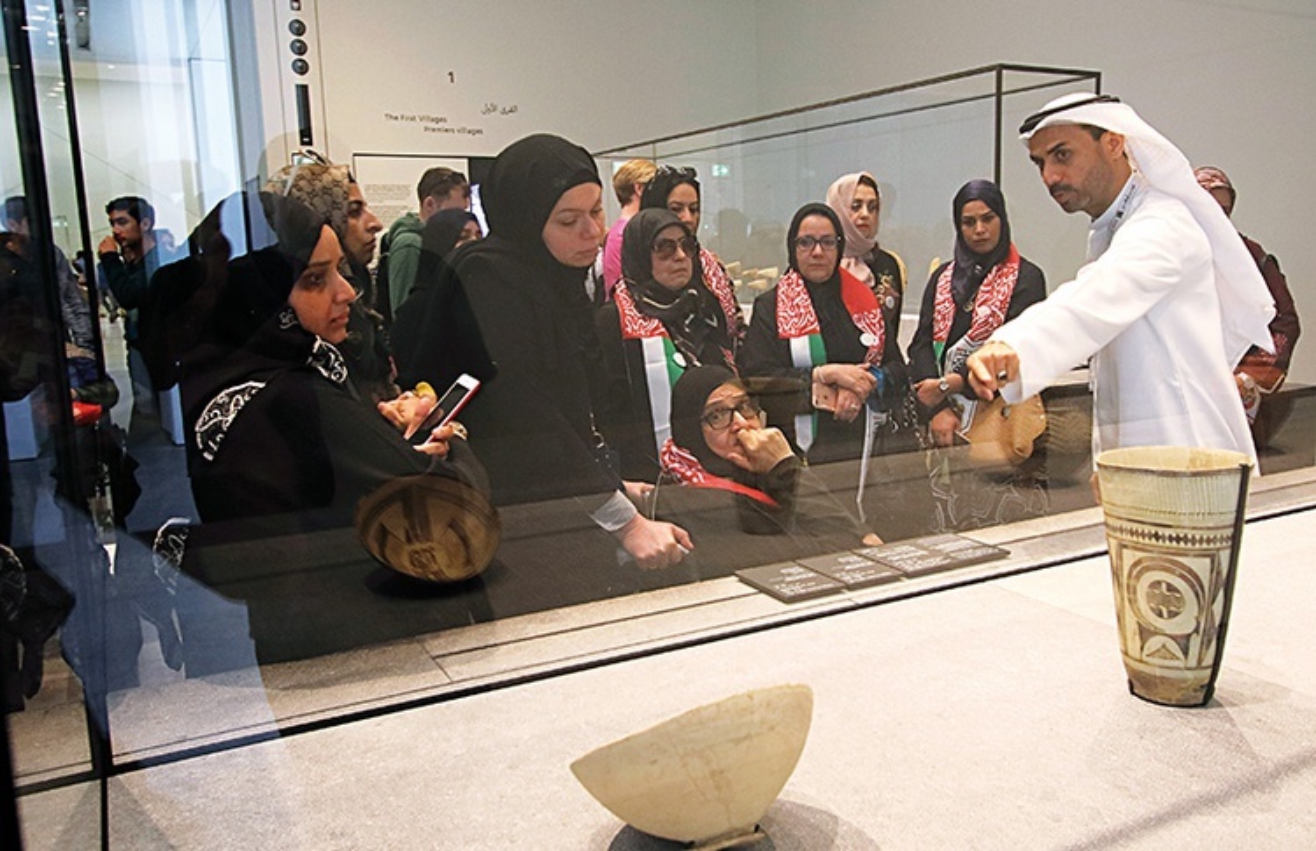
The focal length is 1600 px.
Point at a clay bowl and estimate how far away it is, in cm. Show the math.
Pixel: (704, 765)
Opposite edges: (600, 802), (808, 727)
Size in the image = √((808 − 600)² + (802 − 727)²) = 221 px
True size ≈ 20.2 cm
Depth = focal length × true size ÷ size in the image = 1600 × 20.2 ÷ 221 = 146.2 cm
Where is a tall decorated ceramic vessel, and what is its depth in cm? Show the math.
Pixel: (1172, 562)
Opposite edges: (1172, 446), (1172, 704)
Size in the image = 704 − 446 = 258 px
True size ≈ 27.8 cm
Depth = focal length × true size ÷ size in the image = 1600 × 27.8 ÷ 258 = 172.4 cm
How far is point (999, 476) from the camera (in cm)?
251.6
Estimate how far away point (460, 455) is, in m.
2.181
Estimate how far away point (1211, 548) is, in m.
1.705
